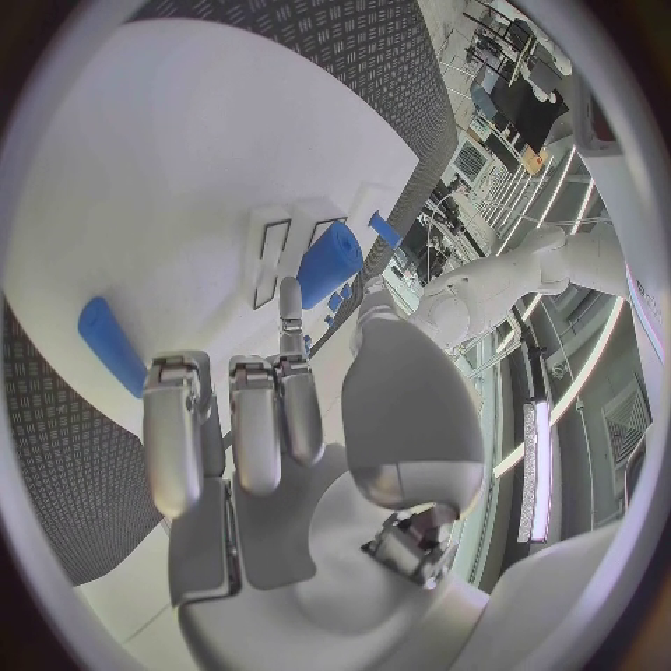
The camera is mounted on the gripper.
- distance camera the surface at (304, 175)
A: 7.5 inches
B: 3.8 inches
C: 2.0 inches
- B: 3.8 inches
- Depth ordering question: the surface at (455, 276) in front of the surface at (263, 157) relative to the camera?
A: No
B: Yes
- A: No
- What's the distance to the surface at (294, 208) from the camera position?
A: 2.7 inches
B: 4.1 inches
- B: 4.1 inches
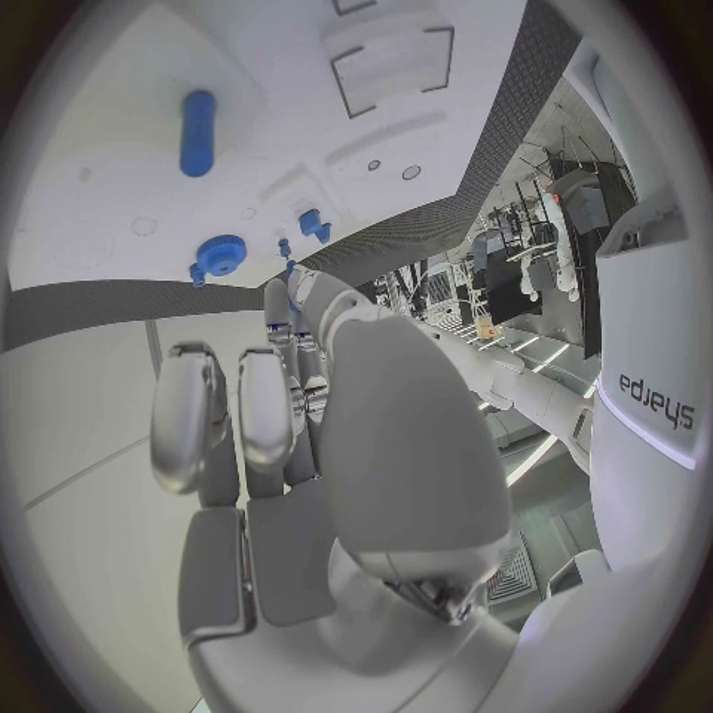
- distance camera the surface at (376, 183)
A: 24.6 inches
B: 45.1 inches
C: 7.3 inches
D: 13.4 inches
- C: 7.3 inches
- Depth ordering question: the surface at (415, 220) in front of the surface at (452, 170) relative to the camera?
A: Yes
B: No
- B: No
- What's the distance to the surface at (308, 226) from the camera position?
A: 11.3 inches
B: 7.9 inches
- B: 7.9 inches
